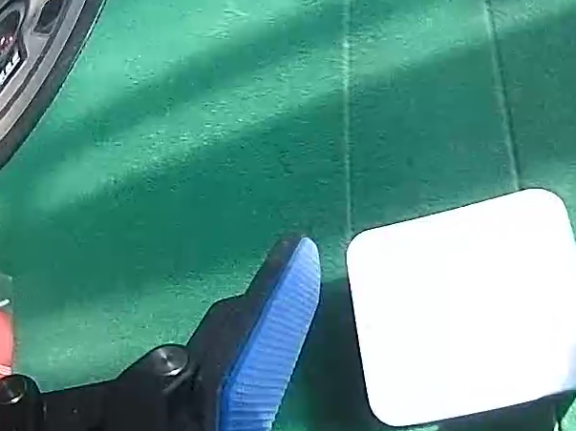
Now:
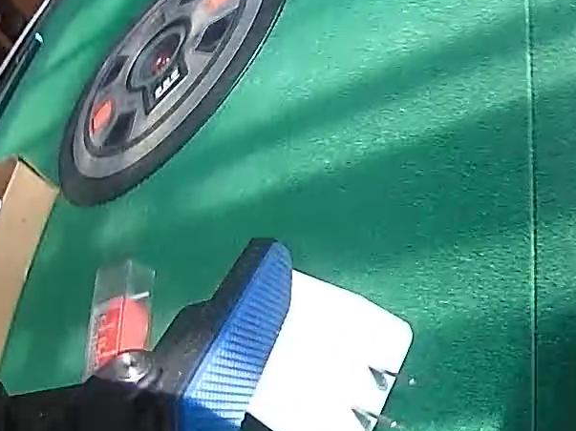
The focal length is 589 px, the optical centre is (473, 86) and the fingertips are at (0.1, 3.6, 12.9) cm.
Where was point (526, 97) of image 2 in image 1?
[343, 90]
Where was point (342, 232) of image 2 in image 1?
[176, 234]
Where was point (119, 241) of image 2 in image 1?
out of view
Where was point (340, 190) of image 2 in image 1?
[171, 189]
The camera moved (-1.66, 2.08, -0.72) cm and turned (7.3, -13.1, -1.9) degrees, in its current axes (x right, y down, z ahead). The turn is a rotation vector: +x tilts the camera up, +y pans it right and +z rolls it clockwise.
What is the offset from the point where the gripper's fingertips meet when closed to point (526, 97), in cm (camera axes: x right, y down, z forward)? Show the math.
Match in image 1: (343, 90)
Lens distortion: small
With the camera's turn undone = (343, 90) rotated by (-7.3, 13.1, 1.9) degrees = (478, 163)
Shift in y = 163 - 97 = 66 px
Pixels from centre = 163 - 86 = 77 px
Depth = (focal length × move down - pixels from centre × move ahead) / shift = (589 × 2.08 - 77 × (-0.72)) / 66 = (1225.12 - (-55.44)) / 66 = 1280.56 / 66 = 19.4 cm
Right of the camera = (x - centre x) × depth / focal length = (526 - 473) × 19.4 / 589 = 1.7 cm
Down from the camera = (y - centre y) × depth / focal length = (97 - 86) × 19.4 / 589 = 0.4 cm
Offset = (right, down, depth) - fingertips = (1.7, 0.4, 19.4) - (0.1, 3.6, 12.9) = (1.6, -3.2, 6.5) cm
Is that point where the fingertips would close? no
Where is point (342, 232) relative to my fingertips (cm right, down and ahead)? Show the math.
Match in image 1: (176, 234)
Lens distortion: too large to triangulate
Estimated depth ≈ 19.4 cm
Right of the camera ≈ -4.5 cm
Down from the camera ≈ 5.0 cm
Offset = (right, down, depth) - fingertips = (-4.5, 5.0, 19.4) - (0.1, 3.6, 12.9) = (-4.6, 1.4, 6.5) cm
Is that point where the fingertips would close? no
